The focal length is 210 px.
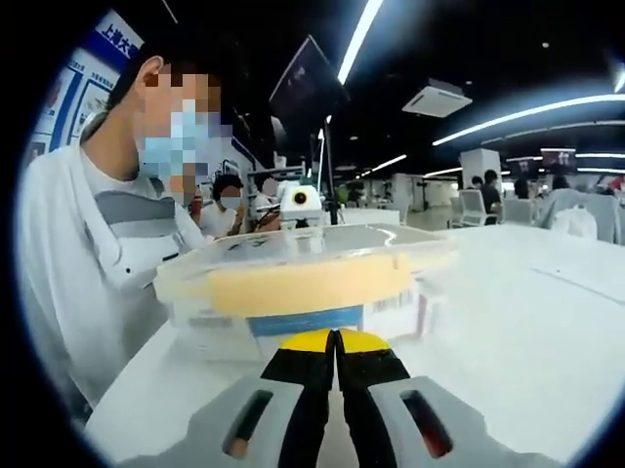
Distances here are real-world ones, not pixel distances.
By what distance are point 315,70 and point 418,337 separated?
0.908 meters

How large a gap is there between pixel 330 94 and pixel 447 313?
0.824 metres

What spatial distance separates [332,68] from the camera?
1.921 feet

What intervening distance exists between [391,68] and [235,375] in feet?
10.682

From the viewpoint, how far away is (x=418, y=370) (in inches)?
4.79

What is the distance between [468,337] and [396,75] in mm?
3319

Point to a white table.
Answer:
(527,331)

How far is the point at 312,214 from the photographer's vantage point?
38.4 cm

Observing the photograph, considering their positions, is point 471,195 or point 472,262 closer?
point 472,262

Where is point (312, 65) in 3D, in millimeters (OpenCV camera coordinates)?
(-80, -697, 619)

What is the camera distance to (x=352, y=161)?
4.767m

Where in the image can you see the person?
[98,263]

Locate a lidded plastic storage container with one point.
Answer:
(293, 283)

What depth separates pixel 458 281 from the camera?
269 millimetres

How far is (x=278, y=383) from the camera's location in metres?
0.061

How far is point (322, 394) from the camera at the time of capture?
6.0cm

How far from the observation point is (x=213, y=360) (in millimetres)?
138

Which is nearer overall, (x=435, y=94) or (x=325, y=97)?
(x=325, y=97)

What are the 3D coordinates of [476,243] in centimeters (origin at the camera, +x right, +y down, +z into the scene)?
(40.1, 1.5, 48.1)

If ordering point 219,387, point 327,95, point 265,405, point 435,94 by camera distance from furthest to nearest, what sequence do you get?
point 435,94 → point 327,95 → point 219,387 → point 265,405
